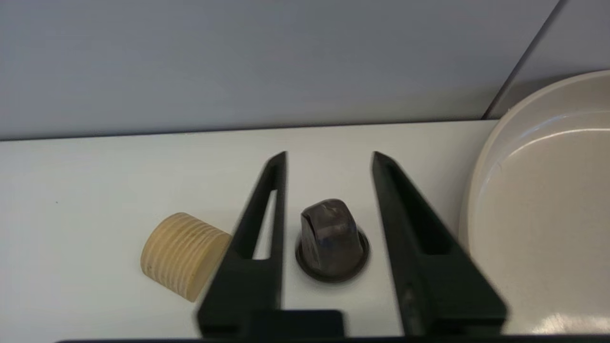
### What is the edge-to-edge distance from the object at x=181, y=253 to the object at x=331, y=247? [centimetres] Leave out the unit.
3.5

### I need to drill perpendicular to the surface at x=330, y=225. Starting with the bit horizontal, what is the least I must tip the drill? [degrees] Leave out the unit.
75

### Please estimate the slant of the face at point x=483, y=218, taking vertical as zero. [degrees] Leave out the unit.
76

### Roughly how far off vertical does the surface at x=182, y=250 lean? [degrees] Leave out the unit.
79

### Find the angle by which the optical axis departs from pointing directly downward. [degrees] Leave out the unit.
31

